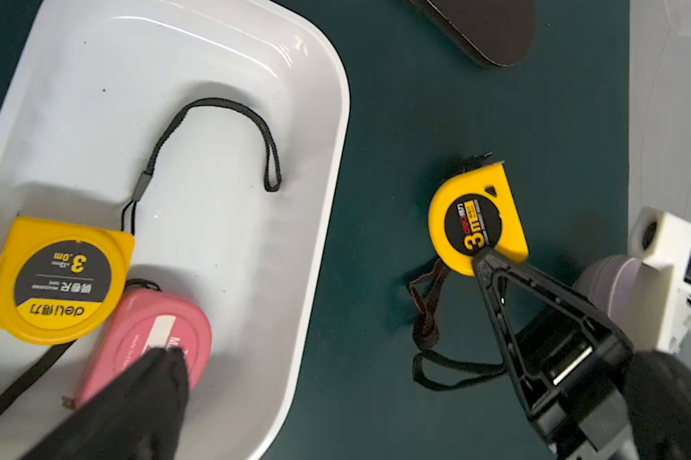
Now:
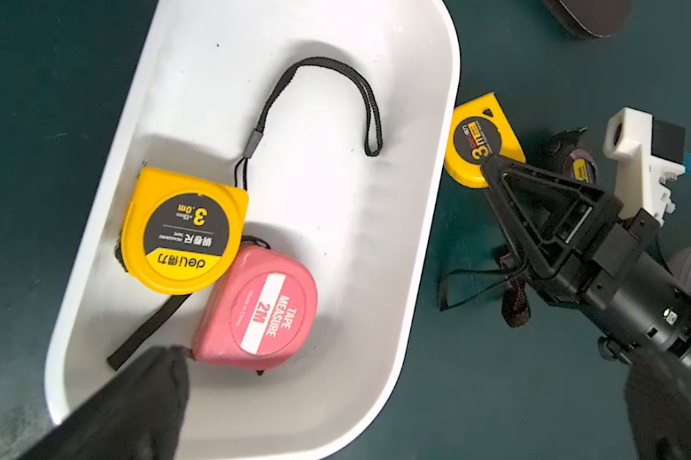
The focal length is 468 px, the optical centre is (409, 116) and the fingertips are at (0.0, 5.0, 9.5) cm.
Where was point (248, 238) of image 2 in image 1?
[136, 281]
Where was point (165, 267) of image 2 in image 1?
[39, 317]
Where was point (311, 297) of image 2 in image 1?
[204, 336]
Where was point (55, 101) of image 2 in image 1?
out of view
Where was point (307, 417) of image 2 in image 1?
[199, 457]
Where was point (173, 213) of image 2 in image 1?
[48, 262]
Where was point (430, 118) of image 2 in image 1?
[325, 153]
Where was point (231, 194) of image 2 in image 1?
[115, 238]
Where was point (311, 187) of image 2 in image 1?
[209, 225]
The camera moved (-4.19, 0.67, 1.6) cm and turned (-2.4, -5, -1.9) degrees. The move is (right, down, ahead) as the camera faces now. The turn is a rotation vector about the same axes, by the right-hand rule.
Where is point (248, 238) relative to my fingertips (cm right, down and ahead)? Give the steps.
In image 1: (136, 281)
Lens distortion: small
With the camera's turn undone = (136, 281) rotated by (2.4, 5, 1.9) degrees = (187, 244)
Parallax in x = 187 - 248 = -61 px
Pixels from centre = 187 - 409 = -222 px
Depth = (focal length * move right - pixels from centre * move ahead) / parallax = (468 * (-4.19) - (-222) * 1.6) / (-61) = (-1960.92 - (-355.2)) / (-61) = -1605.72 / (-61) = 26.3 cm
Right of the camera ~ -9.0 cm
Down from the camera ~ 6.4 cm
Offset = (right, down, depth) - fingertips = (-9.0, 6.4, 26.3) - (0.0, 5.0, 9.5) = (-9.0, 1.4, 16.8) cm
Is that point where the fingertips would close? no
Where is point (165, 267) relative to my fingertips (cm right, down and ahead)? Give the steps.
In image 1: (39, 317)
Lens distortion: small
With the camera's turn undone = (39, 317) rotated by (2.4, 5, 1.9) degrees = (101, 272)
Parallax in x = 101 - 165 = -64 px
Pixels from centre = 101 - 409 = -308 px
Depth = (focal length * move right - pixels from centre * move ahead) / parallax = (468 * (-4.19) - (-308) * 1.6) / (-64) = (-1960.92 - (-492.8)) / (-64) = -1468.12 / (-64) = 22.9 cm
Right of the camera ~ -11.9 cm
Down from the camera ~ 7.0 cm
Offset = (right, down, depth) - fingertips = (-11.9, 7.0, 22.9) - (0.0, 5.0, 9.5) = (-11.9, 2.0, 13.4) cm
Is that point where the fingertips would close? no
